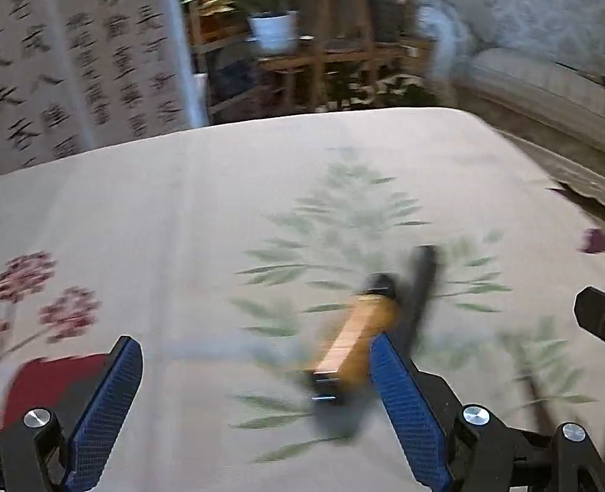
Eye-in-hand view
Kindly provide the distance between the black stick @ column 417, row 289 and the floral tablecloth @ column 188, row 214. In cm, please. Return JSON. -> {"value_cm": 16.7}
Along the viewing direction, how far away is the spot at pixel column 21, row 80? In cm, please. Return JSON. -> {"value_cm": 60.5}
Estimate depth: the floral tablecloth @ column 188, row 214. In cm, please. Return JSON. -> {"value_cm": 26.5}
